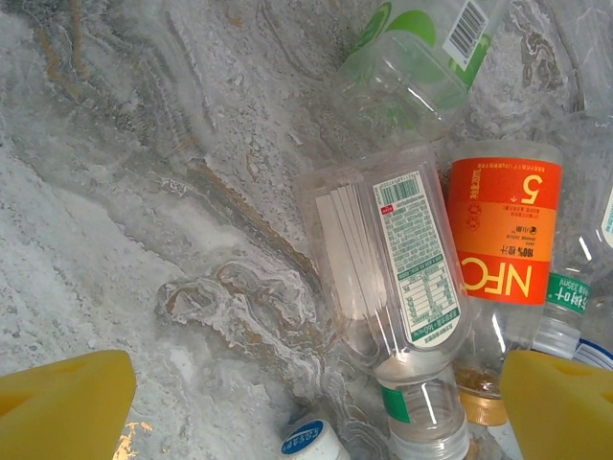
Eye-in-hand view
Q: Can you tell which is nearer the fingertips, the white-labelled bottle @ (400,86) or the orange NFC bottle @ (505,184)?
A: The white-labelled bottle
Q: am i left of the white label @ (426,291)
A: Yes
Q: find the forward offset of the white label @ (426,291) from the fingertips along the tool axis
A: 6.9 cm
